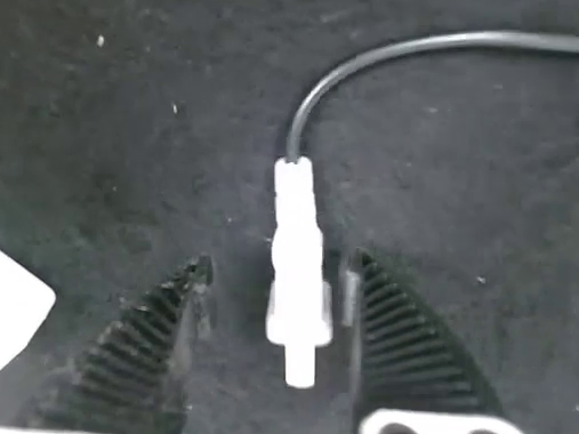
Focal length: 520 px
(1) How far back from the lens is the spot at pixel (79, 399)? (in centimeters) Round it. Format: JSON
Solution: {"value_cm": 8}
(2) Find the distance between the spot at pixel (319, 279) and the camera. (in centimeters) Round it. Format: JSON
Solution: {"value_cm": 12}
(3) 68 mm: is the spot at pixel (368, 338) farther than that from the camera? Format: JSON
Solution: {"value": true}
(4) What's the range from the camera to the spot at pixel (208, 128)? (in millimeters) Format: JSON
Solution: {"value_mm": 115}
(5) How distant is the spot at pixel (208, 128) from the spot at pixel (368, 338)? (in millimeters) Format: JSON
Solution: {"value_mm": 56}
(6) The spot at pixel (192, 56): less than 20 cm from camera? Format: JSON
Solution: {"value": true}
